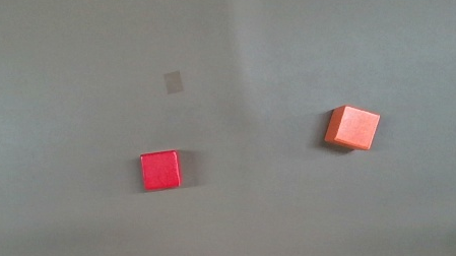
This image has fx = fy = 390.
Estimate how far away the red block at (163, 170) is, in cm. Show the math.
True span ≈ 5.1 cm
Edges: (142, 173), (179, 168)
Apparent span = √((179 − 142)² + (173 − 168)²) = 37 px
Distance from the camera = focal length × true span ÷ apparent span = 390 × 5.1 ÷ 37 = 53.8 cm
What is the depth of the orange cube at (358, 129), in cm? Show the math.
True span ≈ 5.8 cm
Edges: (331, 121), (373, 134)
Apparent span = √((373 − 331)² + (134 − 121)²) = 44 px
Distance from the camera = focal length × true span ÷ apparent span = 390 × 5.8 ÷ 44 = 51.4 cm
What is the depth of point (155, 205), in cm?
59.0
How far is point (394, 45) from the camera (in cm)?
55.5
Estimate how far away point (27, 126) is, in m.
0.585
